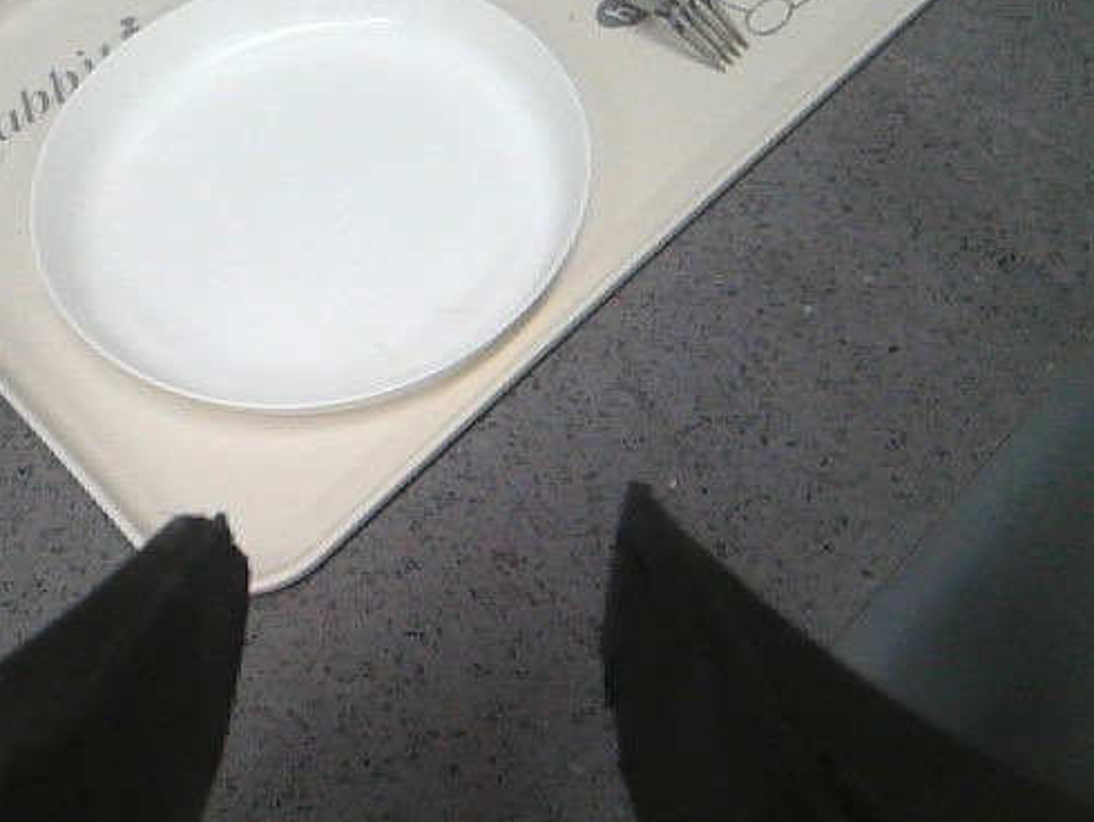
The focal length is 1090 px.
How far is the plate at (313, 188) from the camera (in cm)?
35.7
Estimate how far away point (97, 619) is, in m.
0.092
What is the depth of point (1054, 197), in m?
0.351
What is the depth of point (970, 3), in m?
0.398
